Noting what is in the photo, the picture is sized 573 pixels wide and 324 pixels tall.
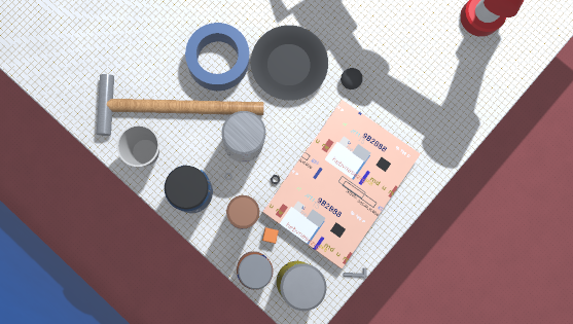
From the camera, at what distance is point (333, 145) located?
1.07m

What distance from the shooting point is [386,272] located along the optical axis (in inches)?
68.24

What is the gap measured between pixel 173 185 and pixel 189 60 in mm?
244

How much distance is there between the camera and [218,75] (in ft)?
3.43

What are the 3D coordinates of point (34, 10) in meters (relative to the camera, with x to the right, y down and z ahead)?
(-0.479, -0.288, 1.080)

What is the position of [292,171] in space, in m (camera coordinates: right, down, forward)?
(0.010, 0.016, 1.057)

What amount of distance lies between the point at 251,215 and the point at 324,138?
0.730ft

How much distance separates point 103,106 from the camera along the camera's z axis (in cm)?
104.3

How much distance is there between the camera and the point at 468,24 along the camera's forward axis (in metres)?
1.12

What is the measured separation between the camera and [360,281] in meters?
1.07

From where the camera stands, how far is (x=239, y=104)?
1.07 metres

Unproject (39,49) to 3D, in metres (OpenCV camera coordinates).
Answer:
(-0.465, -0.211, 1.072)

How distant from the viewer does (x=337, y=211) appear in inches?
41.54

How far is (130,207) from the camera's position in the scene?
169.4 centimetres
